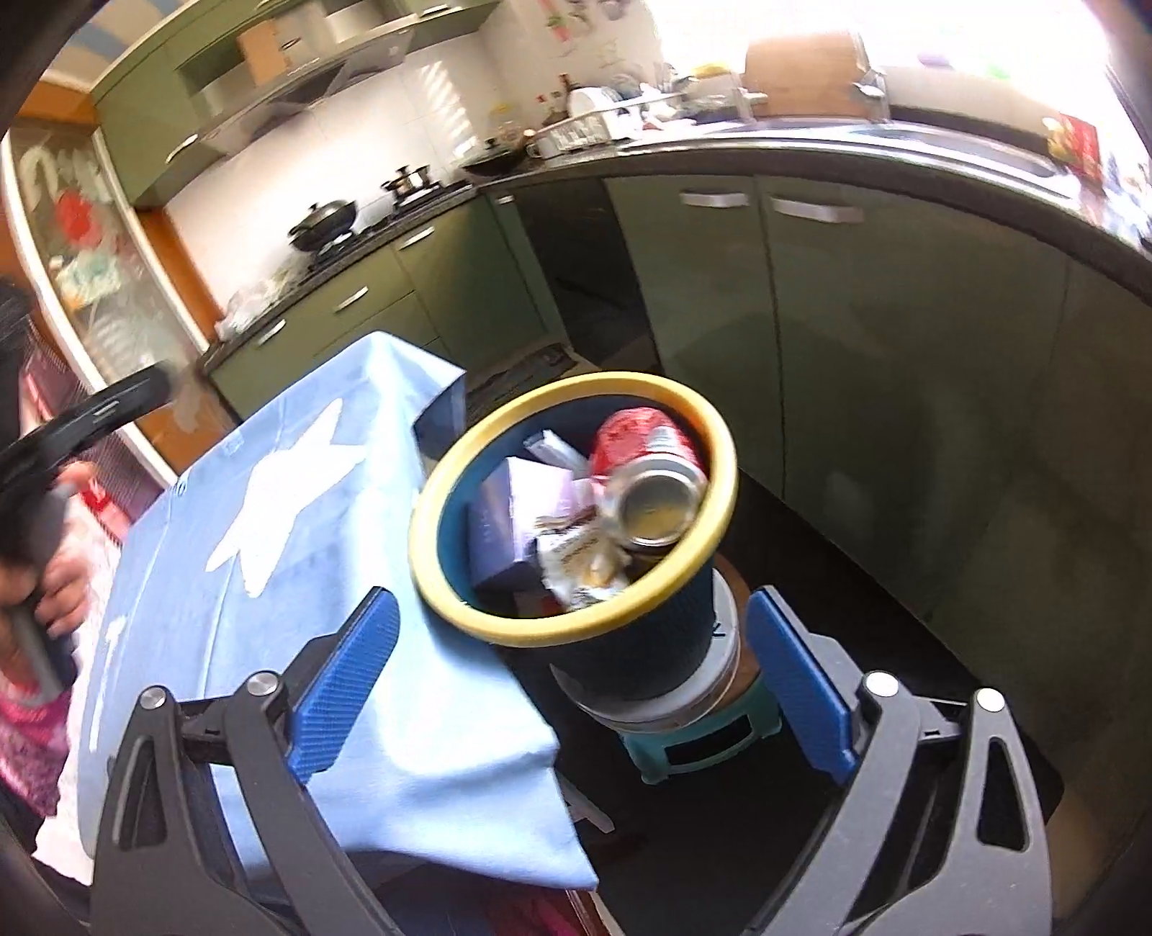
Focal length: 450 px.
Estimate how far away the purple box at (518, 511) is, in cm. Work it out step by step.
Physical size ≈ 9.2 cm
Endpoints: (501, 589), (531, 460)
Size in the image = √((531 - 501)² + (589 - 460)²) = 132 px
Distance = focal length × physical size / size in the image = 450 × 9.2 / 132 = 31.4 cm
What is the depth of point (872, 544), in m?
0.633
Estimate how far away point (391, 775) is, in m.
0.138
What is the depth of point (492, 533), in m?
0.307
